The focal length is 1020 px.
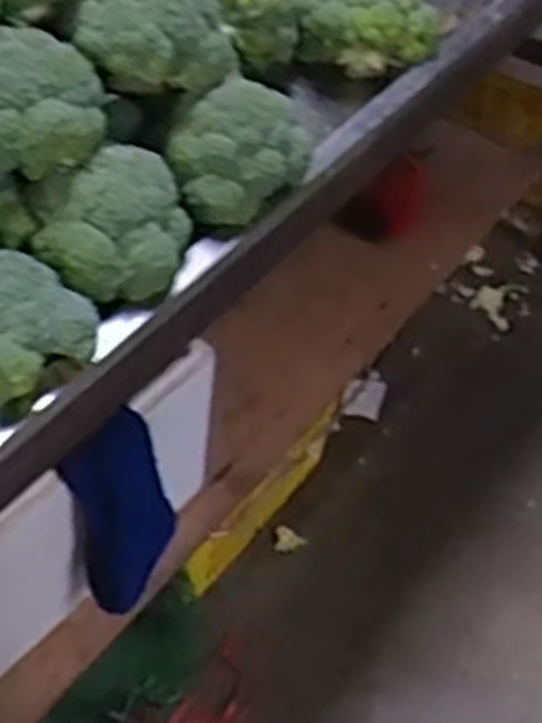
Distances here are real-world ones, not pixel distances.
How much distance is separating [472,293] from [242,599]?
82.0cm

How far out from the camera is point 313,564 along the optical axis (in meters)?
1.534

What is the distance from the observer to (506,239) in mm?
2116

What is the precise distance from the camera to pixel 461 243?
1.439m

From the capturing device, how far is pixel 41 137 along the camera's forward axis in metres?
0.668

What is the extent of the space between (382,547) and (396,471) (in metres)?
0.143

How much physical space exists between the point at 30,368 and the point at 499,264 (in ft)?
5.163

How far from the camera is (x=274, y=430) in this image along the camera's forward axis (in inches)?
46.31

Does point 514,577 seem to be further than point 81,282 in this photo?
Yes

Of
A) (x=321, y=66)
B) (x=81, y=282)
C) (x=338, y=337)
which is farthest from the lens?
(x=338, y=337)

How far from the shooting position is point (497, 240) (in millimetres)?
2107

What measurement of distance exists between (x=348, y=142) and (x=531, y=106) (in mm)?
1325

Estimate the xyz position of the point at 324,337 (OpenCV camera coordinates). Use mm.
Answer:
(65, -33, 1281)

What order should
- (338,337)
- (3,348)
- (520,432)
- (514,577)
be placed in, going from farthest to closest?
(520,432) → (514,577) → (338,337) → (3,348)

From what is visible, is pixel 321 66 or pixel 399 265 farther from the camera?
pixel 399 265

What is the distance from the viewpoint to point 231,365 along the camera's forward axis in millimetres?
1206

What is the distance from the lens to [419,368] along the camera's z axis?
1.819 meters

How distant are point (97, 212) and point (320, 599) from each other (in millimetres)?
936

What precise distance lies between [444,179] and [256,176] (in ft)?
2.480

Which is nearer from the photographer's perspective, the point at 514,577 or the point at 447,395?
the point at 514,577

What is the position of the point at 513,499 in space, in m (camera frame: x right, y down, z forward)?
(0.373, 0.207, 1.662)

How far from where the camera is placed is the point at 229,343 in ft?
4.014

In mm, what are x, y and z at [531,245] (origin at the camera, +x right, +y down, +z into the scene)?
(528, -242, 2116)
